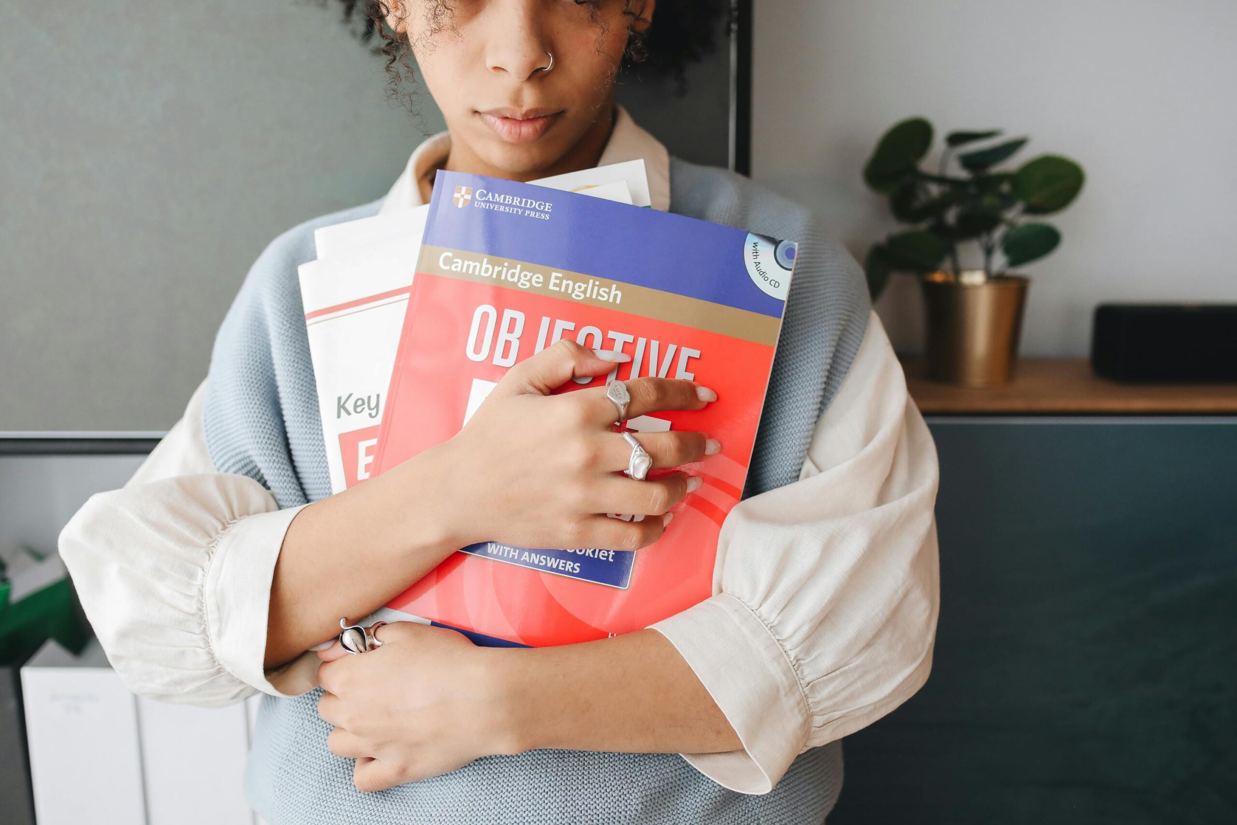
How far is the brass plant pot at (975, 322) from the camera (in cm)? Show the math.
Endpoints: (990, 277), (990, 386)
Real size ≈ 14.9 cm
Size in the image = 386 - 277 = 109 px
Focal length ≈ 780 px
Distance = focal length × real size / size in the image = 780 × 14.9 / 109 = 106.6 cm
